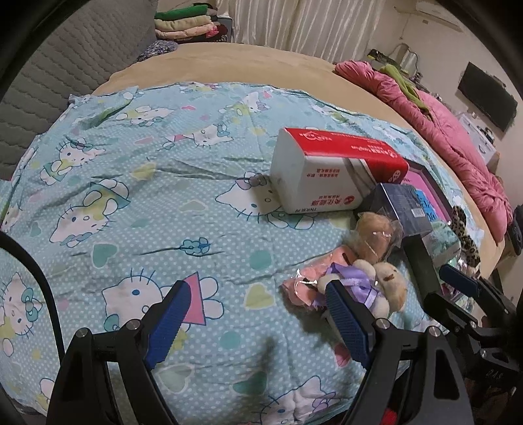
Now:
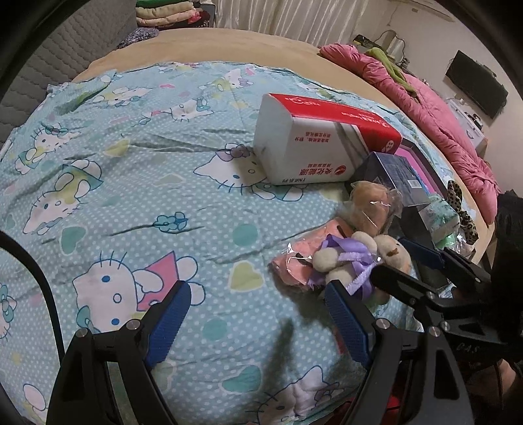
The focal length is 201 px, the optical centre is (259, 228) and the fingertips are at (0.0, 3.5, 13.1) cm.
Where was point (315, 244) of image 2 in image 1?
[321, 270]
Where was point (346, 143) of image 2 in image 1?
[354, 176]
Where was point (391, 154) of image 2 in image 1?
[397, 184]
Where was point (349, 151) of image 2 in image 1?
[357, 183]
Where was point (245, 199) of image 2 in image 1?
[261, 227]
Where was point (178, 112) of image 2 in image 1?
[200, 137]
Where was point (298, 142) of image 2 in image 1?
[310, 178]
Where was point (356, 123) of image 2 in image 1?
[364, 157]
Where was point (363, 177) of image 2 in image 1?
[370, 205]
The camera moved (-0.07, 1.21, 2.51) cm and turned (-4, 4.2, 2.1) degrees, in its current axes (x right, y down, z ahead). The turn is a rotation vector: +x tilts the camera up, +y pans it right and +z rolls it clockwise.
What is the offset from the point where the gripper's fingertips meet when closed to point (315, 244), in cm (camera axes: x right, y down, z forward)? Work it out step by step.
Match in image 1: (321, 270)
Lens distortion: small
With the camera's turn undone = (321, 270) rotated by (4, -4.2, -2.1) degrees = (306, 253)
Shift in x = 306 - 315 = -9 px, too small to triangulate
Estimated depth ≈ 16.9 cm
Right of the camera ≈ 4.9 cm
Down from the camera ≈ 1.4 cm
From the fingertips = (right, down, depth) - fingertips = (4.9, 1.4, 16.9) - (0.0, 3.5, 13.1) = (4.9, -2.1, 3.8) cm
Between the fingers? no
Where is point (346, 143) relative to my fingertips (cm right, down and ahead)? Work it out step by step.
Match in image 1: (354, 176)
Lens distortion: too large to triangulate
Estimated depth ≈ 18.3 cm
Right of the camera ≈ 9.1 cm
Down from the camera ≈ -8.9 cm
From the fingertips = (right, down, depth) - fingertips = (9.1, -8.9, 18.3) - (0.0, 3.5, 13.1) = (9.1, -12.4, 5.2) cm
Between the fingers? no
